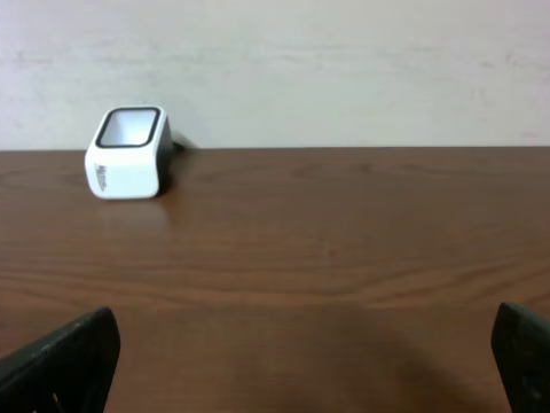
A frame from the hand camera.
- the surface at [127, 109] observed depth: 509 millimeters.
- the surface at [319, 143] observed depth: 580 millimeters.
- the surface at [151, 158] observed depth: 450 millimeters.
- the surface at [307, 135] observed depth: 575 millimeters.
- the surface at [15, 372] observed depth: 69 millimeters.
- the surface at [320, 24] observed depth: 493 millimeters.
